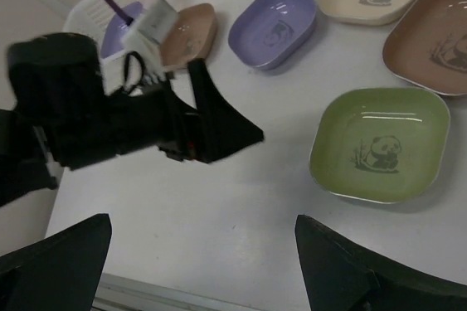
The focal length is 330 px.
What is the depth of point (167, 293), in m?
0.534
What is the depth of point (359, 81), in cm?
44.8
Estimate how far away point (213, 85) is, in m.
0.310
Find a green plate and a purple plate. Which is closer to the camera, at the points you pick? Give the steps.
Green plate: at (378, 150), depth ≈ 40.5 cm
Purple plate: at (277, 22), depth ≈ 56.7 cm
Compare the depths: 40.5 < 56.7
Closer: green plate
